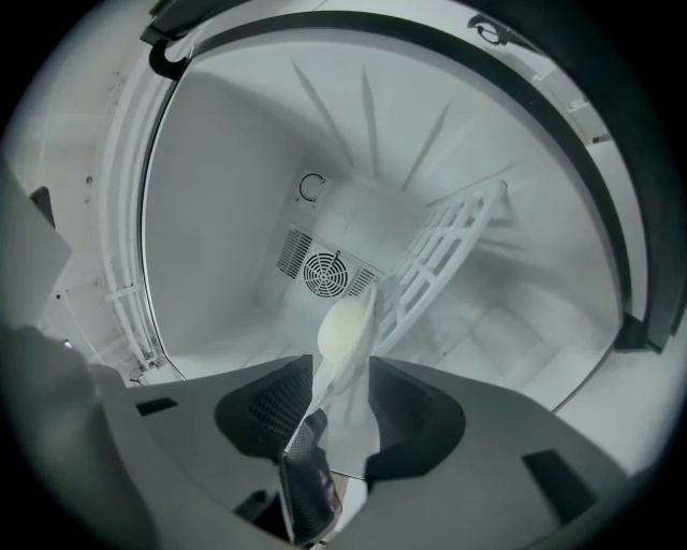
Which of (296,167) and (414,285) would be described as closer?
(414,285)

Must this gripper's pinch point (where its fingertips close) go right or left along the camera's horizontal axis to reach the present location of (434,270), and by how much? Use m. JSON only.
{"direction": "right", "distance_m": 0.077}

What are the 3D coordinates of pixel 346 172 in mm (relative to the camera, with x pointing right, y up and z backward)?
(10, 154, -219)

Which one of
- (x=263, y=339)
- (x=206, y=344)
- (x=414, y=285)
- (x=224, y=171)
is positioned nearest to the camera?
(x=414, y=285)

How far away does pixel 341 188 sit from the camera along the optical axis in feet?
0.775

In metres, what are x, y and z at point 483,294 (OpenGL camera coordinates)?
(0.232, -0.032, -0.210)

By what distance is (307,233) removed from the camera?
0.887 ft

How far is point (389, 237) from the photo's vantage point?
0.789ft

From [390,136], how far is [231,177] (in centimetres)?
17.2

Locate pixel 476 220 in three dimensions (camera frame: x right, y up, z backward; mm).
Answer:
(76, 30, -72)

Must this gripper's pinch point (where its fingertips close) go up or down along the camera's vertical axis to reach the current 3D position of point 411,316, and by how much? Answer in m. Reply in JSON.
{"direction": "up", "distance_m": 0.027}

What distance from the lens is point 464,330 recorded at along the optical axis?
0.220m

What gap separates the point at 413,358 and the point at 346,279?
0.207 m

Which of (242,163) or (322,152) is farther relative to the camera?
(322,152)

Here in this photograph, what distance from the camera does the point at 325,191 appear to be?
0.243 m

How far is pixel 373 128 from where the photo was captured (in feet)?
0.291

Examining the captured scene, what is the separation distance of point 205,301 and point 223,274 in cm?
5.3

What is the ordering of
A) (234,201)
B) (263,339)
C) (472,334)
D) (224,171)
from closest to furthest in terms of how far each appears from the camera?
(224,171), (234,201), (472,334), (263,339)

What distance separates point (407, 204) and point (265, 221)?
22.6 centimetres

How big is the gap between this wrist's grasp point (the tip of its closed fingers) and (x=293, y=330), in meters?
0.259

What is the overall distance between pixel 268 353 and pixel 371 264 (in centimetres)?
25.3

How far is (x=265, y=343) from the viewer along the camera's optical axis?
296 mm

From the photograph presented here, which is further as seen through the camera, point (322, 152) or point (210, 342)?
point (210, 342)

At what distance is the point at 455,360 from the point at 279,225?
0.371 m

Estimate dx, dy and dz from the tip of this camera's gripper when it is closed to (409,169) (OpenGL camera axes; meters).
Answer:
(0.069, 0.148, -0.016)

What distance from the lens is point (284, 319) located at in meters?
0.336

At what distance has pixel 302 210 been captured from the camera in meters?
0.260
